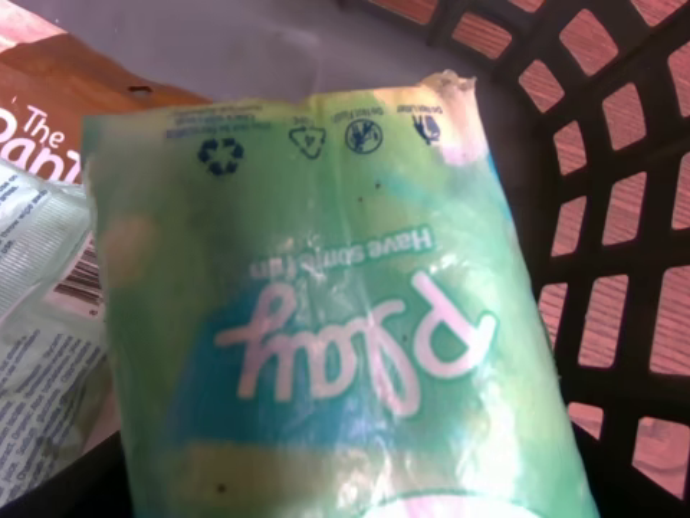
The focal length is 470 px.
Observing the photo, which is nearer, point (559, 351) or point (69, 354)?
point (69, 354)

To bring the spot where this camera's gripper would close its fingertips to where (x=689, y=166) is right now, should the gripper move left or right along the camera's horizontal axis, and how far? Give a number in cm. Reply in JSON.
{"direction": "right", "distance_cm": 8.8}

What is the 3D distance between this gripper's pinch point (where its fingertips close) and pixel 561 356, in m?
0.074

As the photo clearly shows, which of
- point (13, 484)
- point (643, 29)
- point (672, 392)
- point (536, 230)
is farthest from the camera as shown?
point (536, 230)

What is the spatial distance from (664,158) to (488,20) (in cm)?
7.5

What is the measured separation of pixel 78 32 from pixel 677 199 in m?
0.196

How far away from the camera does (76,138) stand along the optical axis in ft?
0.461

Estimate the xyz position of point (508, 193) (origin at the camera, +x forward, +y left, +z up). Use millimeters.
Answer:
(173, -61, 24)

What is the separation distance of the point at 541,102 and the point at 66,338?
167 mm

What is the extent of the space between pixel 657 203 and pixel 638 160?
1.7 centimetres

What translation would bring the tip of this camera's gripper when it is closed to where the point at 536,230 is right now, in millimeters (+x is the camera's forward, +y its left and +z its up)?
(70, -68, 44)

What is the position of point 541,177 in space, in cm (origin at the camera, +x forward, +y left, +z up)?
(17.0, -7.2, 3.0)

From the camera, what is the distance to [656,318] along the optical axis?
111mm

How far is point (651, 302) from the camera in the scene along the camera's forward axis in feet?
0.374

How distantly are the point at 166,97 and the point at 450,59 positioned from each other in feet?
0.340

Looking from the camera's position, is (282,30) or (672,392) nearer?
(672,392)

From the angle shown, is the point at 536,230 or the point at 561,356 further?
the point at 536,230

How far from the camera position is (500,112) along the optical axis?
177mm

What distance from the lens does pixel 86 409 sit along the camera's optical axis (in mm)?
110

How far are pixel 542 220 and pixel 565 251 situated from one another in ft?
0.055

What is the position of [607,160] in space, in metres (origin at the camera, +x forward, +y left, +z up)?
(0.145, -0.083, 0.031)

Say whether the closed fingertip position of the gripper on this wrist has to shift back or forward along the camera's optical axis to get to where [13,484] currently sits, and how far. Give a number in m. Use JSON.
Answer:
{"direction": "back", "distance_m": 0.029}

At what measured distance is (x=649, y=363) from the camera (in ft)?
0.356

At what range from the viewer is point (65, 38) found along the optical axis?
16.0 centimetres

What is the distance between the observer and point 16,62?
0.144 meters

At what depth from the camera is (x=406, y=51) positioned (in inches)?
6.98

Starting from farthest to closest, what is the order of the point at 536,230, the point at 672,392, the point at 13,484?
the point at 536,230
the point at 672,392
the point at 13,484
